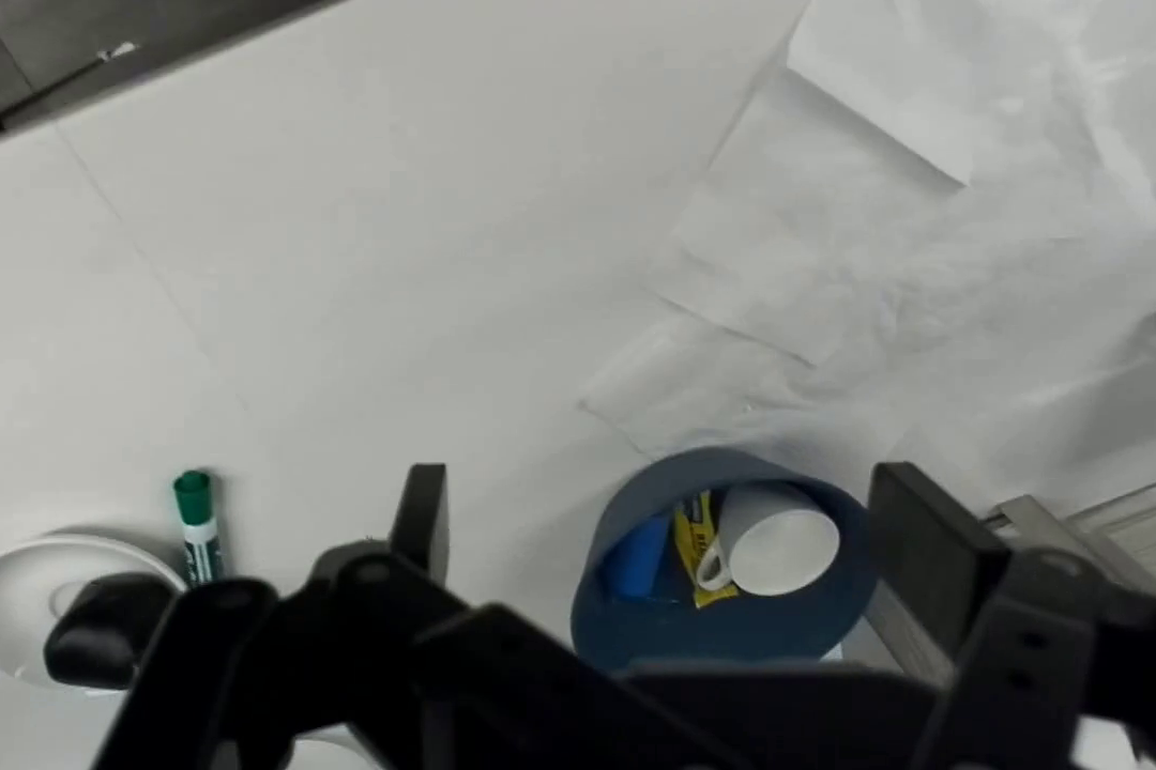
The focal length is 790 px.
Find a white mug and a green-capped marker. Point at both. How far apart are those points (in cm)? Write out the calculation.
White mug: pixel (773, 549), depth ~ 43.6 cm
Green-capped marker: pixel (193, 482), depth ~ 39.8 cm
Offset in the image plane ~ 30.9 cm
Depth offset = 43.6 - 39.8 = 3.8 cm
Distance = sqrt(offset in the image plane**2 + depth offset**2) = sqrt(30.9**2 + 3.8**2) = 31.1 cm
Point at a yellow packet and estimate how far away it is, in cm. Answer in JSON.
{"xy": [693, 527], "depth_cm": 46.7}
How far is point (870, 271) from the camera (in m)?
0.40
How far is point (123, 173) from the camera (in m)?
0.33
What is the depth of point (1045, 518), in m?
0.50
